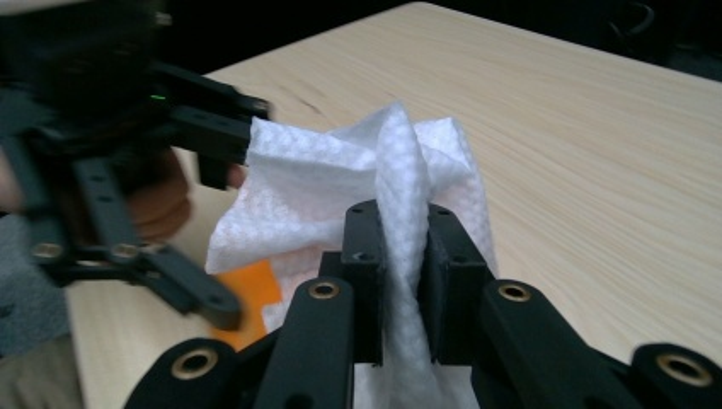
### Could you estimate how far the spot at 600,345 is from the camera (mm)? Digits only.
204

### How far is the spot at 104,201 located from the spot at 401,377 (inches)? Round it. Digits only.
5

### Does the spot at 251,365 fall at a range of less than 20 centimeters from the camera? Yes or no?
yes

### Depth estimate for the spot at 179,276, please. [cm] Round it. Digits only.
13

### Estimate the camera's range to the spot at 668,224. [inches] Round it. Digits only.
10

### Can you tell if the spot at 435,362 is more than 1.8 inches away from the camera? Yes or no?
yes

